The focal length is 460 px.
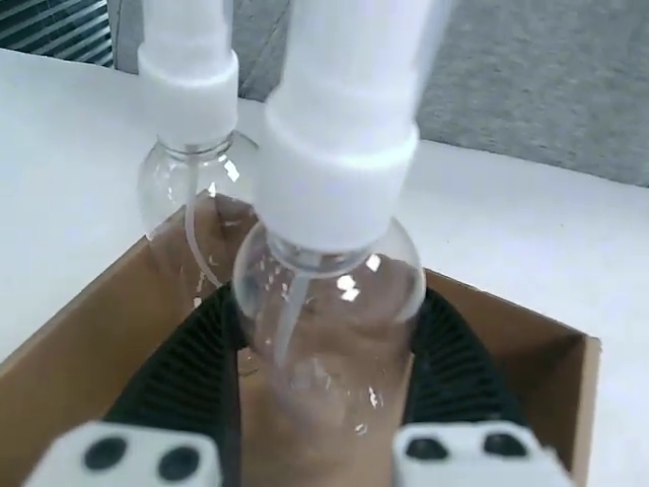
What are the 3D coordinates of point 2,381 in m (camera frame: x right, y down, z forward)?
(-0.094, 0.039, 0.129)

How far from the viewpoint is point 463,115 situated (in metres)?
0.281

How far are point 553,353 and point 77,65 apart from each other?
1.270ft

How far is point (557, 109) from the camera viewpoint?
260 millimetres

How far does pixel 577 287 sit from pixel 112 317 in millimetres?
207

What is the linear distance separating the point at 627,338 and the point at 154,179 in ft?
0.679

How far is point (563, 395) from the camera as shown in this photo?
0.141 m

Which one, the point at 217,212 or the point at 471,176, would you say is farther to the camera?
the point at 471,176

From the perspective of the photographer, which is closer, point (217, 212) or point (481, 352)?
point (481, 352)

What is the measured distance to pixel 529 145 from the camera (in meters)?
0.280

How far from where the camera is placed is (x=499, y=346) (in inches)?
6.63

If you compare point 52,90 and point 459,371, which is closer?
point 459,371

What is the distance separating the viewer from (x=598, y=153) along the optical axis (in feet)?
0.881

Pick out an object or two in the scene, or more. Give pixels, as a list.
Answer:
- held bottle (331, 274)

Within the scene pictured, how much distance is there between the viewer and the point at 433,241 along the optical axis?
243 mm

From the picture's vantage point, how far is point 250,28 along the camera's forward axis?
12.25 inches

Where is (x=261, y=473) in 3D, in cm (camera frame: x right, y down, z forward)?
(-2.6, 8.1, 16.1)

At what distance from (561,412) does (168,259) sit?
0.418 feet
